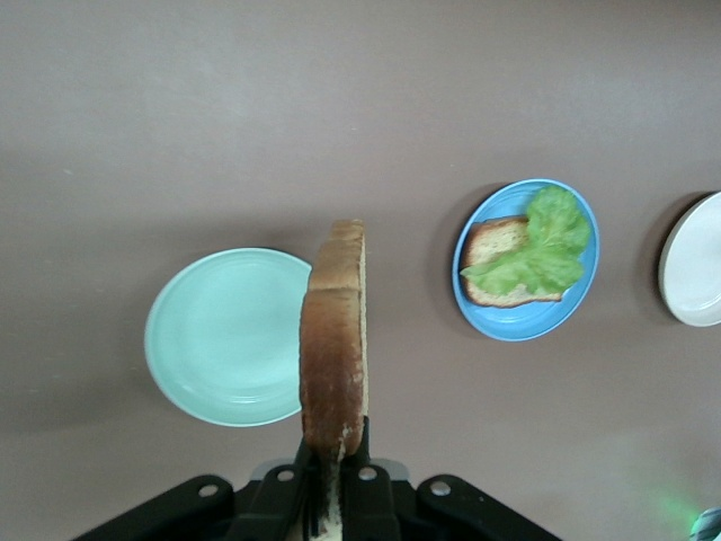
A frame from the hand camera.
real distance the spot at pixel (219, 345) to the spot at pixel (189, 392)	6 cm
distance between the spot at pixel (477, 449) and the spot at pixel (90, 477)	47 cm
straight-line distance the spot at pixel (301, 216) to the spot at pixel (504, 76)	27 cm
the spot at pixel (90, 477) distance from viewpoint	47 cm
